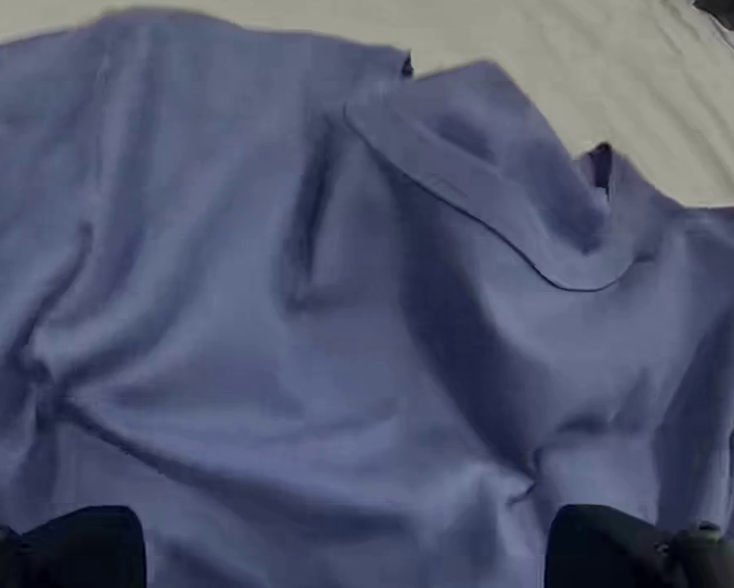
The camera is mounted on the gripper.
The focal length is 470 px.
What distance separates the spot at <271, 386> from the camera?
13.1 cm
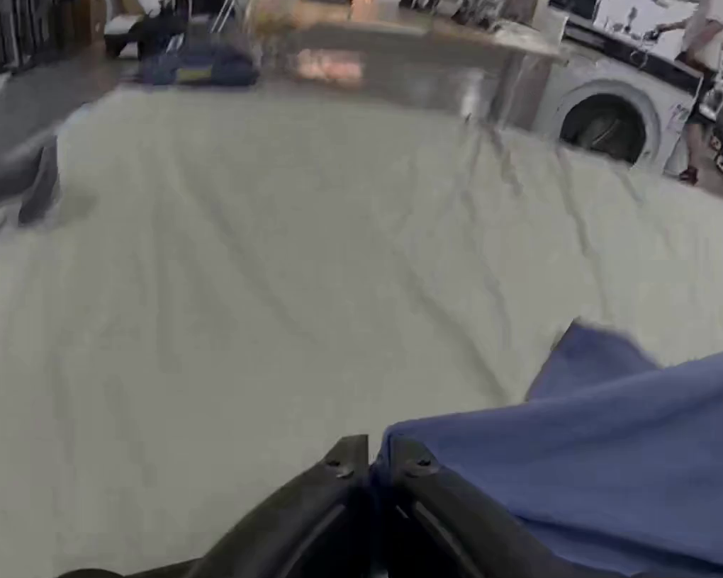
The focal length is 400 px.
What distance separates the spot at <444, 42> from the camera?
82.4 cm
